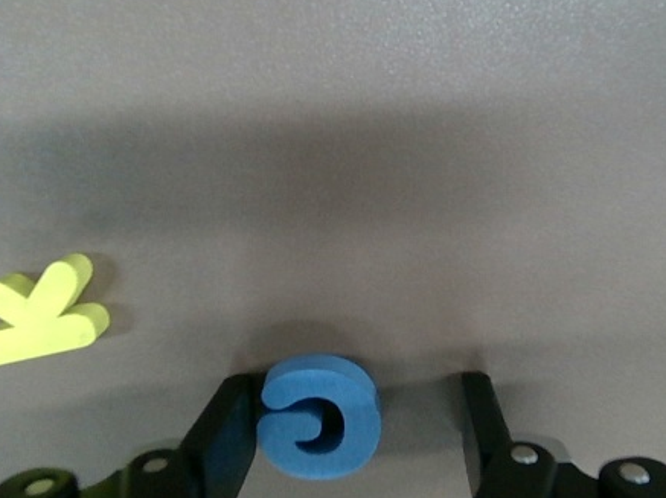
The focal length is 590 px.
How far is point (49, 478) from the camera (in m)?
0.110
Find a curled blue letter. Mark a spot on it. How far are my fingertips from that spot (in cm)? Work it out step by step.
Where the fingertips would meet: pixel (357, 416), depth ≈ 16.4 cm
Curled blue letter: pixel (319, 415), depth ≈ 15.0 cm
Forward = object depth − fingertip depth = 15.0 − 16.4 = -1.4 cm
Right of the fingertips ≈ -0.9 cm
Down from the fingertips ≈ -0.5 cm
Straight-line distance = √(forward² + right² + down²) = √((-1.4)² + (-0.9)² + (-0.5)²) = 1.7 cm
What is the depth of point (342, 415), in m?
0.152
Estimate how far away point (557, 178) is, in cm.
14.0
